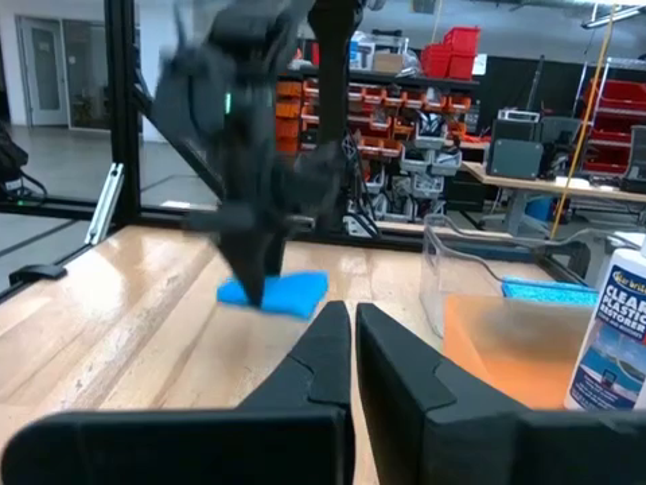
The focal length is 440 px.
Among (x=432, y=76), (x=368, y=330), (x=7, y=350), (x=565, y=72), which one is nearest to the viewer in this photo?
(x=368, y=330)

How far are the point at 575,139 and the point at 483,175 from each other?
2.604 ft

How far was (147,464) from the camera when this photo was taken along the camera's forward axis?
3.6 cm

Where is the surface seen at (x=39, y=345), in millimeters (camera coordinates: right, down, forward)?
(-263, 96, 394)

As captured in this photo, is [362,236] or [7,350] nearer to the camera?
[7,350]

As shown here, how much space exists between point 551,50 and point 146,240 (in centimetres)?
409.5

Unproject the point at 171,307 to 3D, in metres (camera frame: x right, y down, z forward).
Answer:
(-0.174, 0.075, 0.494)

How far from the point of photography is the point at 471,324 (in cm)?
44.2

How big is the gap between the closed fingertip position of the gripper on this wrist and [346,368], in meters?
0.039

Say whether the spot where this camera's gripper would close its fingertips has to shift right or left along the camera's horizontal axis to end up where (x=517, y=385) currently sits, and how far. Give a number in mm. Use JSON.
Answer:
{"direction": "right", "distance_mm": 176}

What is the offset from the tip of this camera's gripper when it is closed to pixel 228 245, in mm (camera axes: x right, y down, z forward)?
(-92, -16, 278)

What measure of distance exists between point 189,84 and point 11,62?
506.7 centimetres

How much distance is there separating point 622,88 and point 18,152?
12.448 ft

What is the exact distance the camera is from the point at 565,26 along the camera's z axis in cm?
370.8

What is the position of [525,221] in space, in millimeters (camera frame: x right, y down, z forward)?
(1350, -139, 2954)

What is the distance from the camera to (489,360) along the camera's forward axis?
1.486 ft

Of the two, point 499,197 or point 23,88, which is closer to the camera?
point 499,197

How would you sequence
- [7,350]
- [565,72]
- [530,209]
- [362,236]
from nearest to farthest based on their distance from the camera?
[7,350] → [362,236] → [530,209] → [565,72]

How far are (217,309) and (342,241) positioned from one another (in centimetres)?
33.2

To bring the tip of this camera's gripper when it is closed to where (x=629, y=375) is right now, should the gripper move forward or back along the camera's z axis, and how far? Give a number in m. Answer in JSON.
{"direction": "forward", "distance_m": 0.170}

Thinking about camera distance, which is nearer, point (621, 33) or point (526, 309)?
point (526, 309)

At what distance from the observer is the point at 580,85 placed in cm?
367.1

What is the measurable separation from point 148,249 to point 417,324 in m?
0.413

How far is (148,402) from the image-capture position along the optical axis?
0.339 metres

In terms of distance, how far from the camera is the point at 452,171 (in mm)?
2127

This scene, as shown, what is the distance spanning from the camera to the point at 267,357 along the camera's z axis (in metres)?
0.419

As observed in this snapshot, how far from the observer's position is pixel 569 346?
457 mm
